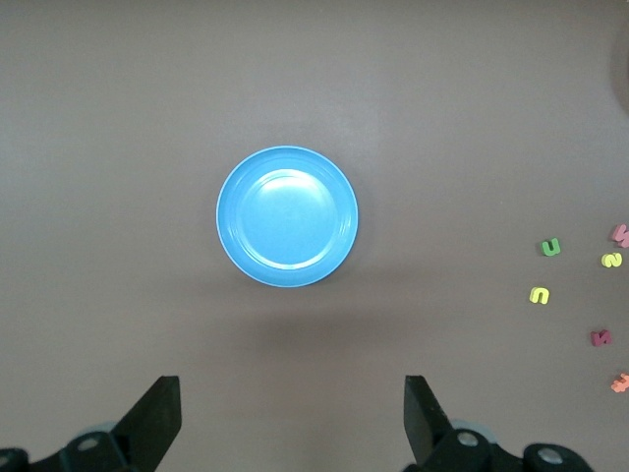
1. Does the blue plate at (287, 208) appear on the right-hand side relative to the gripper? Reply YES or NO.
NO
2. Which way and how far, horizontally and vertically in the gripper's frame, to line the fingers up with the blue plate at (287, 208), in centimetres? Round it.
Go 3 cm left and 7 cm up.
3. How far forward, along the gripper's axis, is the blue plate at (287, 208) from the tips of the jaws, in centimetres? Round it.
I'd say 39 cm.
